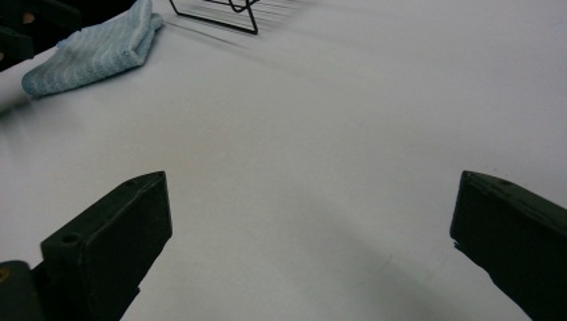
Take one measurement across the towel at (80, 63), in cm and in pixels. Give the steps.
Real size ≈ 20.2 cm
Endpoints: (26, 92), (162, 21)
Size in the image = √((162 − 26)² + (92 − 21)²) = 153 px
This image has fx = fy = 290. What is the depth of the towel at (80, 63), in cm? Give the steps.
Depth = focal length × real size ÷ size in the image = 290 × 20.2 ÷ 153 = 38.3 cm
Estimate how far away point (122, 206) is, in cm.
6.8
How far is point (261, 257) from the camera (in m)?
0.160
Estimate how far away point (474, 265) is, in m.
0.133
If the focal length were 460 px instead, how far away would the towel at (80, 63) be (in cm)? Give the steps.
Depth = focal length × real size ÷ size in the image = 460 × 20.2 ÷ 153 = 60.7 cm
